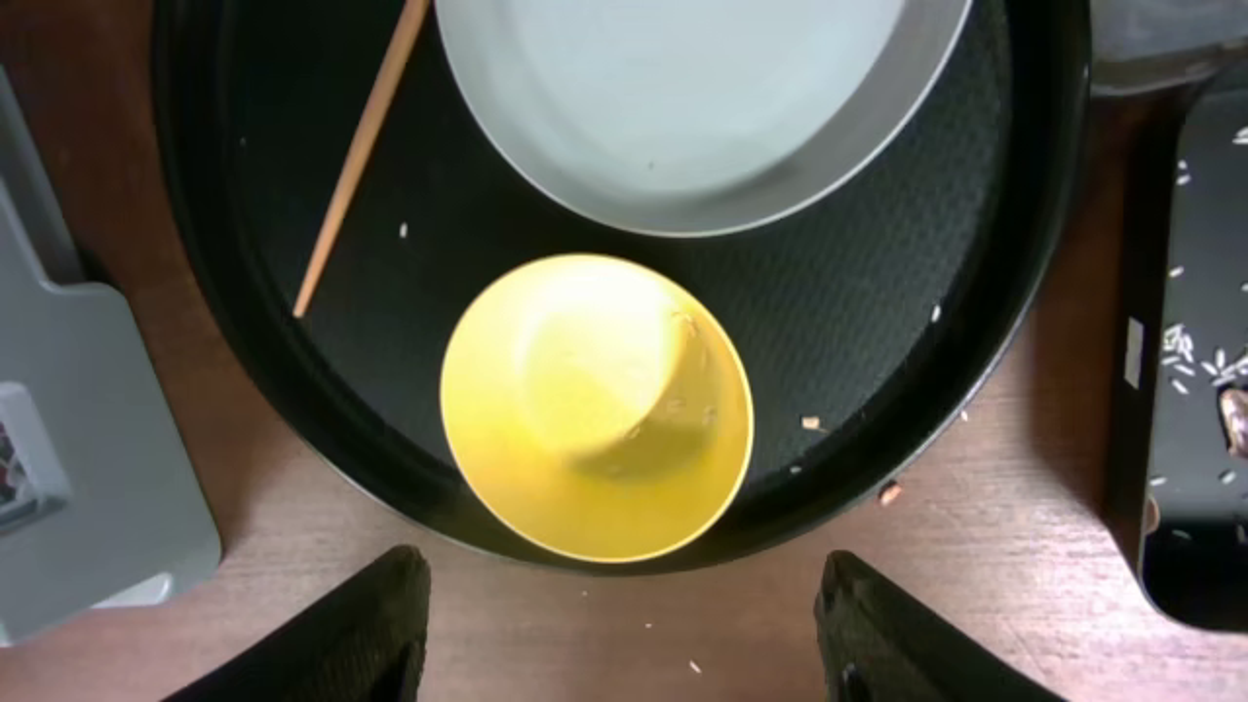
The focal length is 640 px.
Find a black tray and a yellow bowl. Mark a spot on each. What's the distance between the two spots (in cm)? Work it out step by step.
Black tray: at (821, 285), depth ~ 25.2 cm
Yellow bowl: at (599, 410), depth ~ 28.4 cm
Gap across the image ~ 10.4 cm
Depth gap = 28.4 - 25.2 = 3.2 cm
Total distance = sqrt(gap across the image**2 + depth gap**2) = sqrt(10.4**2 + 3.2**2) = 10.9 cm
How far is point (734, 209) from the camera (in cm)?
24.7
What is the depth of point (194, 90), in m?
0.29
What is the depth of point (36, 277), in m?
0.30
